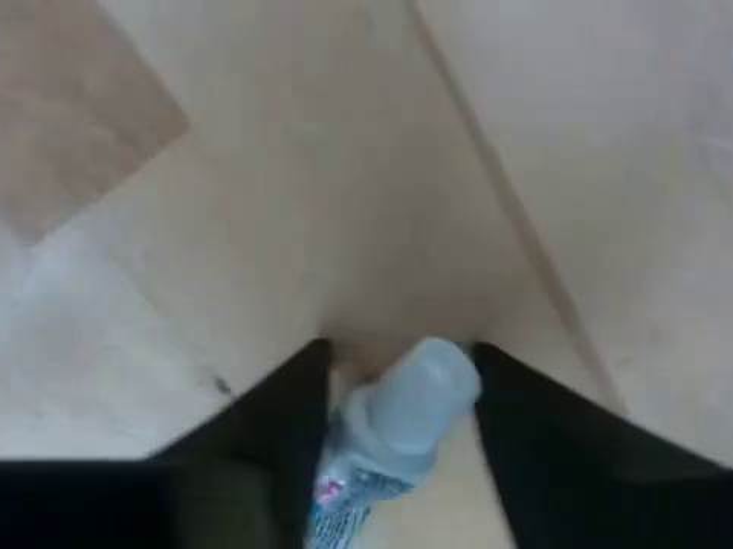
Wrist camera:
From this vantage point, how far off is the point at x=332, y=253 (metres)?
0.100 m or so.

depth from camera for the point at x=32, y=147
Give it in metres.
Its depth is about 0.094 m.

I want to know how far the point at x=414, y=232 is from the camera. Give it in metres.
I'd estimate 0.097 m.

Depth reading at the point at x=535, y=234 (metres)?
Around 0.096 m.

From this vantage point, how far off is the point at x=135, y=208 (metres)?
Somewhere near 0.098 m.

